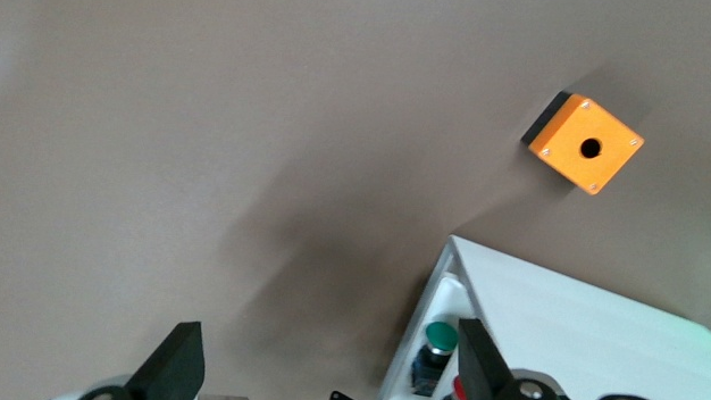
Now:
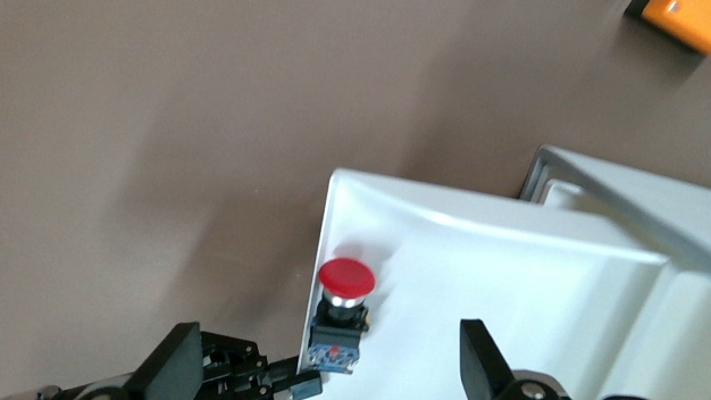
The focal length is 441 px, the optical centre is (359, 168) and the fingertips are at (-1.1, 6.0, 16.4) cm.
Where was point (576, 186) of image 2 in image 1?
[461, 284]
